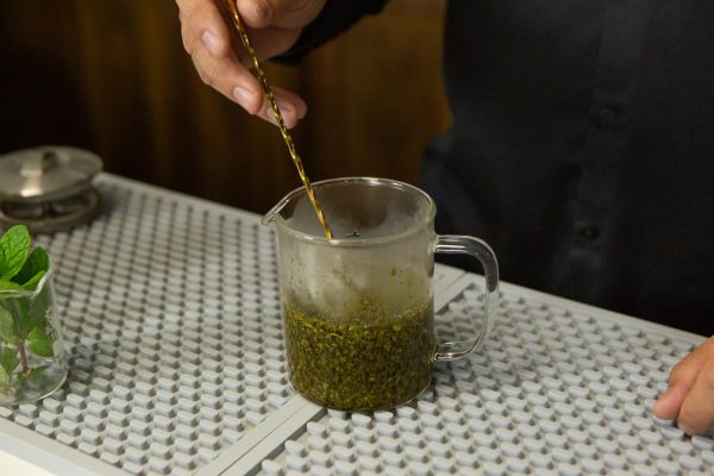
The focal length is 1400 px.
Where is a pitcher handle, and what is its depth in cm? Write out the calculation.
Position in the image: (489, 295)
Edges: (467, 355), (474, 238)
Apparent span = √((474 - 467)² + (355 - 238)²) = 117 px
Physical span ≈ 7.1 cm
Depth = focal length · physical span / apparent span = 1400 · 7.1 / 117 = 85.0 cm
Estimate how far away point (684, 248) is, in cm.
108.9
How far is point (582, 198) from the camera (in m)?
1.106
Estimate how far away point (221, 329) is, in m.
0.946
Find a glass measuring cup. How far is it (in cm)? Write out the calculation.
Position in the image: (365, 292)
Edges: (358, 177), (373, 408)
Apparent span = √((373 - 358)² + (408 - 177)²) = 231 px
Physical span ≈ 13.7 cm
Depth = focal length · physical span / apparent span = 1400 · 13.7 / 231 = 83.0 cm
